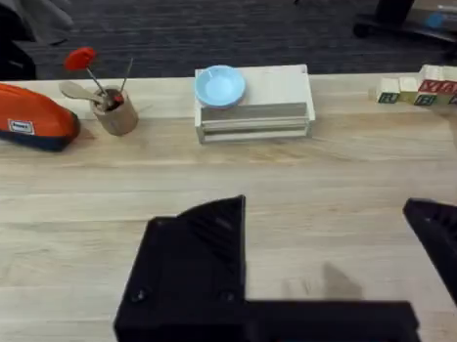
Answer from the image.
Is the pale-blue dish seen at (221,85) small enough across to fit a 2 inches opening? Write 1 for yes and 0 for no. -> 0
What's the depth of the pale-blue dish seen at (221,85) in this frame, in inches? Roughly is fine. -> About 22 inches.
